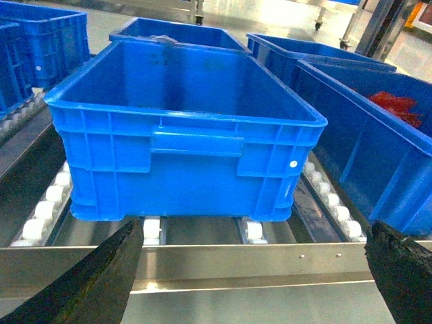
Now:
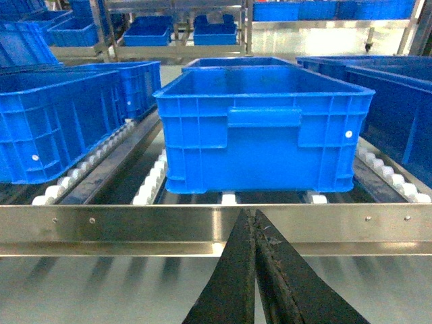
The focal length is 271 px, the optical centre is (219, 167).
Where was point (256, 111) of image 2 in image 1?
[189, 136]
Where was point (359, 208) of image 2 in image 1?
[294, 248]
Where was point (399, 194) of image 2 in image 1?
[333, 219]
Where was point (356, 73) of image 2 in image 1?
[307, 72]
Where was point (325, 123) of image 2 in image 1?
[270, 152]
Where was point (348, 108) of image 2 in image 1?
[297, 138]
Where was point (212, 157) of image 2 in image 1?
[132, 181]
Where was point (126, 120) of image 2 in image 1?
[35, 90]
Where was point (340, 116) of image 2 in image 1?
[287, 146]
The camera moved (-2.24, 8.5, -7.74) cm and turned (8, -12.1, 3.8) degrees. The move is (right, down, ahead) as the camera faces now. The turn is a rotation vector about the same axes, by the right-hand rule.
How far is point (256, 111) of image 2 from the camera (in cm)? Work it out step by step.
Match in image 1: (189, 136)
Lens distortion: small
Corrected for the turn = (189, 136) rotated by (-8, 12.1, -3.8) degrees = (246, 174)
Shift in y = 174 - 111 = 63 px
Pixels from centre = 174 - 167 = 7 px
Depth = (focal length * move down - pixels from centre * move ahead) / shift = (271 * 8.5 - 7 * (-7.74)) / 63 = (2303.5 - (-54.18)) / 63 = 2357.68 / 63 = 37.4 cm
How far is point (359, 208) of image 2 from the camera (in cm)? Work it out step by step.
Match in image 1: (294, 248)
Lens distortion: small
Corrected for the turn = (294, 248) rotated by (-8, 12.1, -3.8) degrees = (375, 293)
Shift in y = 293 - 208 = 85 px
Pixels from centre = 293 - 167 = 126 px
Depth = (focal length * move down - pixels from centre * move ahead) / shift = (271 * 8.5 - 126 * (-7.74)) / 85 = (2303.5 - (-975.24)) / 85 = 3278.74 / 85 = 38.6 cm
